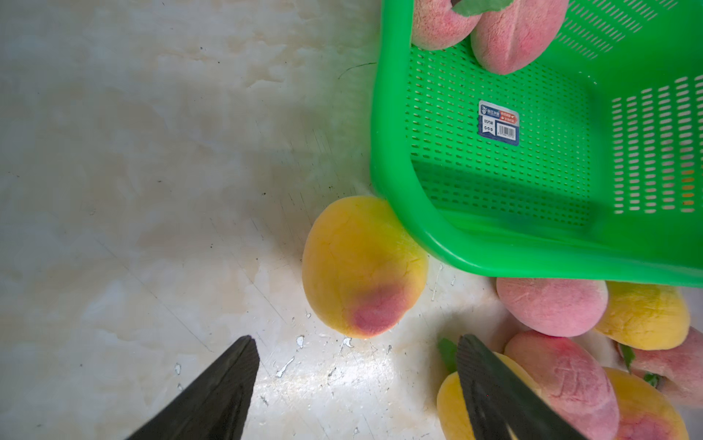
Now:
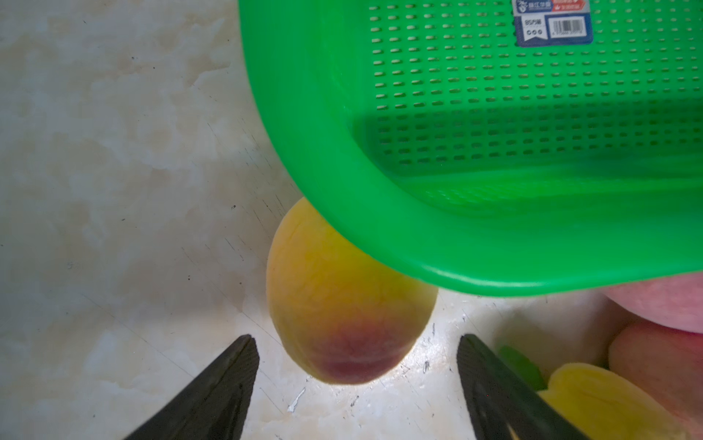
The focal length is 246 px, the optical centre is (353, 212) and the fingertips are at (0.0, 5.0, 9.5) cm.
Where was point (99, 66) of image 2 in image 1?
[168, 44]
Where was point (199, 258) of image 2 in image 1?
[224, 231]
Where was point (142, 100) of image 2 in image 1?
[201, 84]
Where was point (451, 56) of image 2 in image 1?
[438, 127]
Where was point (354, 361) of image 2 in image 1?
[376, 313]
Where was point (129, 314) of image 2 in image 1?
[144, 268]
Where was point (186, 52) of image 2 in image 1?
[249, 60]
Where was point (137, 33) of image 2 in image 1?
[210, 30]
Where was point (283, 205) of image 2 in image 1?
[305, 202]
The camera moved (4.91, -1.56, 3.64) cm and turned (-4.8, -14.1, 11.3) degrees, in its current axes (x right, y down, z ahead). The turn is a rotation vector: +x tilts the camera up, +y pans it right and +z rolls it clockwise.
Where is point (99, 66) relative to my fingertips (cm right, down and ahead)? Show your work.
In image 1: (168, 44)
Lens distortion: small
With the camera's turn undone = (168, 44) rotated by (4.8, 14.1, -11.3) degrees = (216, 72)
Parallax in x = 216 − 99 = 117 px
Pixels from centre = 216 − 353 = -137 px
Depth = (focal length × move right − pixels from centre × move ahead) ÷ parallax = (246 × 4.91 − (-137) × 3.64) ÷ 117 = (1207.86 − (-498.68)) ÷ 117 = 1706.54 ÷ 117 = 14.6 cm
Right of the camera ≈ -15.1 cm
Down from the camera ≈ -8.1 cm
Offset = (right, down, depth) − fingertips = (-15.1, -8.1, 14.6) − (0.0, 5.0, 9.5) = (-15.1, -13.1, 5.1) cm
Between the fingers? no
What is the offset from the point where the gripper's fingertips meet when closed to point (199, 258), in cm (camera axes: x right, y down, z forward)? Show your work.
In image 1: (224, 231)
Lens distortion: small
With the camera's turn undone = (224, 231) rotated by (4.8, 14.1, -11.3) degrees = (297, 227)
Parallax in x = 297 − 199 = 98 px
Pixels from centre = 297 − 353 = -56 px
Depth = (focal length × move right − pixels from centre × move ahead) ÷ parallax = (246 × 4.91 − (-56) × 3.64) ÷ 98 = (1207.86 − (-203.84)) ÷ 98 = 1411.7 ÷ 98 = 14.4 cm
Right of the camera = (x − centre x) × depth ÷ focal length = (199 − 353) × 14.4 ÷ 246 = -9.0 cm
Down from the camera = (y − centre y) × depth ÷ focal length = (258 − 212) × 14.4 ÷ 246 = 2.7 cm
Offset = (right, down, depth) − fingertips = (-9.0, 2.7, 14.4) − (0.0, 5.0, 9.5) = (-9.0, -2.3, 4.9) cm
Between the fingers? no
